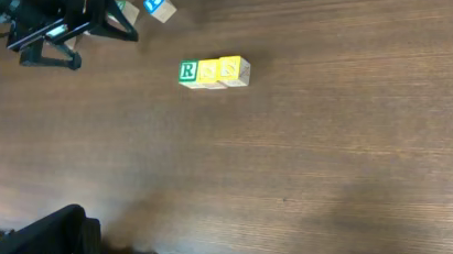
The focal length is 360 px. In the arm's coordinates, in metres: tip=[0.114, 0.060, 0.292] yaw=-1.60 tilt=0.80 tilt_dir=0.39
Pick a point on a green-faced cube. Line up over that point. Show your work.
Green-faced cube: pixel (190, 65)
Where the gripper would land: (382, 209)
Error right in the picture ≈ -0.229 m
Error up in the picture ≈ 0.183 m
Picture right, in the arm's axes = (cos(yaw), sin(yaw)) = (cos(-1.60), sin(-1.60)) = (-0.029, -1.000)
Picture up, in the arm's axes = (-sin(yaw), cos(yaw)) = (1.000, -0.029)
Move = error right * picture right + error up * picture up = -0.229 * (-0.029, -1.000) + 0.183 * (1.000, -0.029) = (0.190, 0.224) m
Goal = tip + move = (0.114, 0.060) + (0.190, 0.224) = (0.304, 0.284) m
Length of the move = sqrt(0.190^2 + 0.224^2) = 0.294 m
Lined up to begin with (within 0.02 m)? 0.294 >= 0.02, so no
